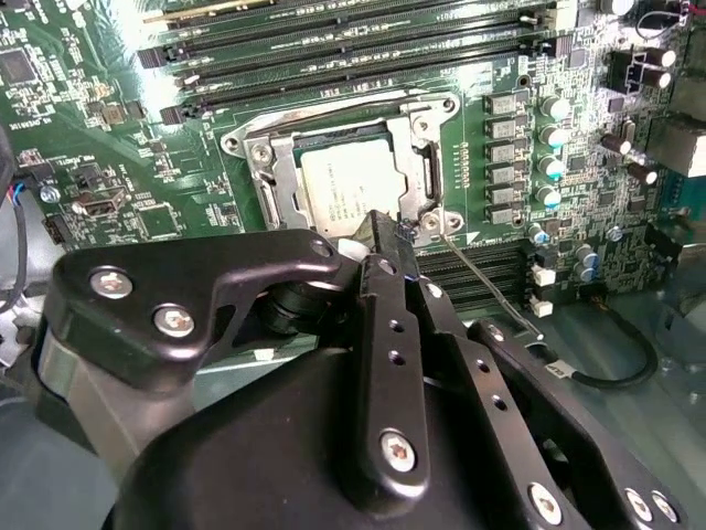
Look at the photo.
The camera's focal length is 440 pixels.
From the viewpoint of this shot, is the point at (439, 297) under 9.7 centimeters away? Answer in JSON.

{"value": false}

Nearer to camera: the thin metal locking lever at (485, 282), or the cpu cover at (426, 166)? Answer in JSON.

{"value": "cpu cover"}

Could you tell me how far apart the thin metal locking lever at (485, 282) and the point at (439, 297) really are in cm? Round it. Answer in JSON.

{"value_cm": 11}

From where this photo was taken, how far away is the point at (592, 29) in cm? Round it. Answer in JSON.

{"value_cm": 17}

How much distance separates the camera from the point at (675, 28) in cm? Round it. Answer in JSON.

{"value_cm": 17}

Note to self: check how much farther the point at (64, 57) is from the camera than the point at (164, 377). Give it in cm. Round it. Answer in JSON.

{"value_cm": 10}

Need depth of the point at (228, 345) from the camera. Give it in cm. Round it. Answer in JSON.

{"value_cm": 10}

